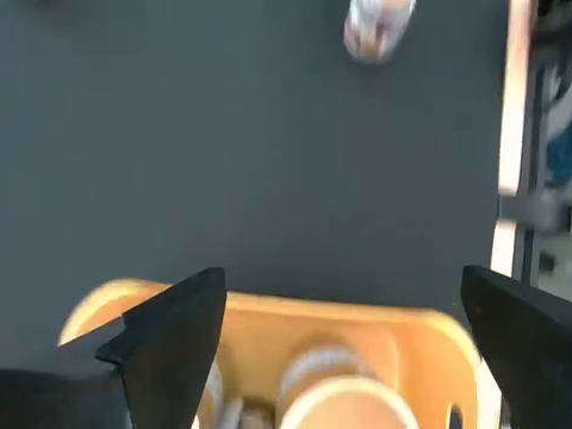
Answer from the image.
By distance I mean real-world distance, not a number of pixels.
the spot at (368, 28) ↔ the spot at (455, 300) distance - 205 mm
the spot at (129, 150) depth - 288 mm
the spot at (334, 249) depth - 284 mm
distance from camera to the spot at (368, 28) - 258 mm
